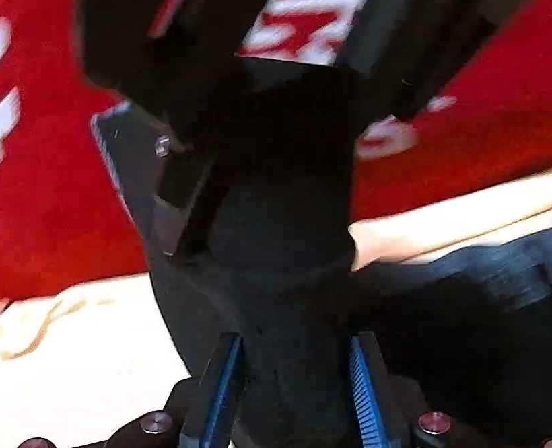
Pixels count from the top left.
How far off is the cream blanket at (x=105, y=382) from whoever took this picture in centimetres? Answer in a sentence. The distance from the camera to the cream blanket at (x=105, y=382) is 33.8 centimeters.
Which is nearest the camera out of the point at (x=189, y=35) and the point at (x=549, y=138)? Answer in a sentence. Looking at the point at (x=189, y=35) and the point at (x=549, y=138), what sits nearer the lens is the point at (x=189, y=35).
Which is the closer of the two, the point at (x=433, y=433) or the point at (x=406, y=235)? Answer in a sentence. Between the point at (x=433, y=433) and the point at (x=406, y=235), the one closer to the camera is the point at (x=433, y=433).
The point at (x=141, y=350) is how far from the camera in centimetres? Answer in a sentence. The distance from the camera to the point at (x=141, y=350) is 35.5 centimeters.
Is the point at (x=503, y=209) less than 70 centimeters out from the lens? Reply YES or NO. YES
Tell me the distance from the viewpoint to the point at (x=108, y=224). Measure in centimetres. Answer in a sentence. The photo places the point at (x=108, y=224) at a depth of 36.1 centimeters.
